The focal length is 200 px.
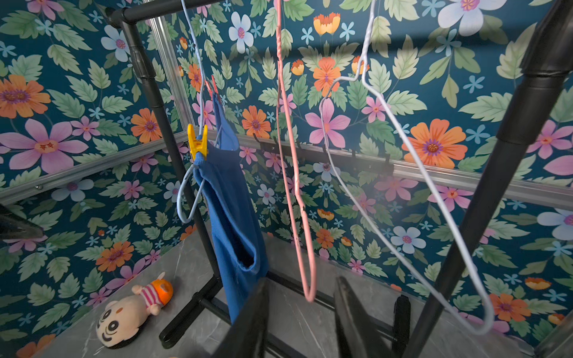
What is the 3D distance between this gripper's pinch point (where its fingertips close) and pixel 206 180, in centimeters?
21.6

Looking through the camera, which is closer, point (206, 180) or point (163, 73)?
point (206, 180)

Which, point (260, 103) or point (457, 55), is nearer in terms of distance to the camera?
point (457, 55)

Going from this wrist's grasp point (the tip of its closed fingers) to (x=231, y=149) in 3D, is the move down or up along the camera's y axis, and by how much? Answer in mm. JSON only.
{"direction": "up", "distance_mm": 96}

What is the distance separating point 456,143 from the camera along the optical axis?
413 mm

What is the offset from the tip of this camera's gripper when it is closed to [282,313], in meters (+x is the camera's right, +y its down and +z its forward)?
(-0.041, 0.326, 0.489)

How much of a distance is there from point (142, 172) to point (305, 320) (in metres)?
0.722

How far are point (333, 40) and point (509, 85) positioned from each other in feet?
1.079

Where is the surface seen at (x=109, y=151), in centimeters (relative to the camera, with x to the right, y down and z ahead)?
(-59.1, -6.8, 63.4)

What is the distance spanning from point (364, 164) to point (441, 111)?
0.592 ft

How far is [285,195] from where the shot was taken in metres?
0.723

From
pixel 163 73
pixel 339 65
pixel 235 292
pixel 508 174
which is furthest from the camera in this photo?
pixel 163 73

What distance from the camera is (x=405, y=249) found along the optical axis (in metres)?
0.574

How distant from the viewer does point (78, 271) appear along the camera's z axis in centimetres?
63.2

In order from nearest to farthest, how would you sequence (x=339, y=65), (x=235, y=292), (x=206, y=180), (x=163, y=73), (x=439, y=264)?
(x=206, y=180), (x=235, y=292), (x=339, y=65), (x=439, y=264), (x=163, y=73)

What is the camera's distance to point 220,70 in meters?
0.634

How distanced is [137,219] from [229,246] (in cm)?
65.8

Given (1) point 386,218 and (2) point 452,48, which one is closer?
(2) point 452,48

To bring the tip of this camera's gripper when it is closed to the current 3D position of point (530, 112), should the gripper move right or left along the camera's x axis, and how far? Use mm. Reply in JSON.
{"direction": "right", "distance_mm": 188}

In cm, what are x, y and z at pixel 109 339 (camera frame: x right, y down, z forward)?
(-46.4, 38.2, 49.7)

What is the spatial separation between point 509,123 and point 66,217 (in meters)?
0.961

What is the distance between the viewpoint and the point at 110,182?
653 millimetres

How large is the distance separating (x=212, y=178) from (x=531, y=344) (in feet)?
2.697

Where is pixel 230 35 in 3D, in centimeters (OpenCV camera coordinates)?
(-18.5, -36.5, 56.3)

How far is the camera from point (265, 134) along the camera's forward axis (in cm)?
65.0

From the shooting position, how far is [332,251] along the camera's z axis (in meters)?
0.725

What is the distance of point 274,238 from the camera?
84.2 cm
